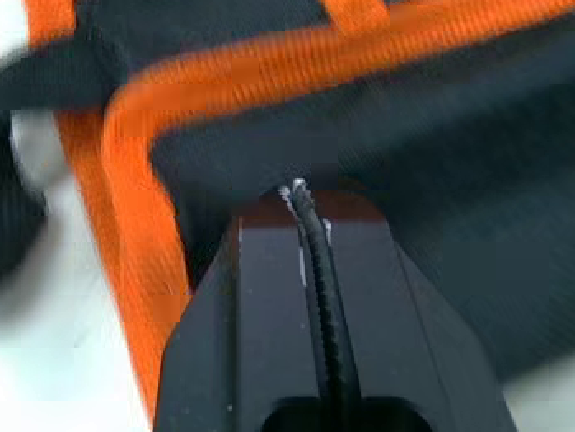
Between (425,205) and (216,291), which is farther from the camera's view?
(425,205)

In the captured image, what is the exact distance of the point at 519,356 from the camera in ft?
0.32

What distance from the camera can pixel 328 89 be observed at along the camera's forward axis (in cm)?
11.2

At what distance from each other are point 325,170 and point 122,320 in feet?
0.13

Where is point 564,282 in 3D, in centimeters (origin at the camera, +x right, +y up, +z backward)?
(4.1, -1.0, -10.1)

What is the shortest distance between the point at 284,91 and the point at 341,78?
11mm

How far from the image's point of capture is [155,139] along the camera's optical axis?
106mm

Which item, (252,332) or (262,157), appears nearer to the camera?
(252,332)

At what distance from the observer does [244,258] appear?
0.239 ft

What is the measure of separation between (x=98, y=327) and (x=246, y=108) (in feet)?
0.14

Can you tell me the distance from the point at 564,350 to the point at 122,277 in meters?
0.07

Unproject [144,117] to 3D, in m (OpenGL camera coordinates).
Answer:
(-0.024, 0.016, -0.106)

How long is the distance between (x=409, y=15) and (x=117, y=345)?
0.252ft

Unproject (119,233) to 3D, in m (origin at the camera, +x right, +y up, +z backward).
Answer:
(-0.027, -0.003, -0.101)

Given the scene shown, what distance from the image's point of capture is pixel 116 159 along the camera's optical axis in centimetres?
10.4

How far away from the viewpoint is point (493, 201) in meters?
0.10

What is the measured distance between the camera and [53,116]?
0.12 meters

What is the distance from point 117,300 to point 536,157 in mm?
71

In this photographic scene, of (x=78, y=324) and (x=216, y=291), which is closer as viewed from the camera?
(x=216, y=291)

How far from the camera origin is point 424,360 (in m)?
0.06

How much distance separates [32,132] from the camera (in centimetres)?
11.6
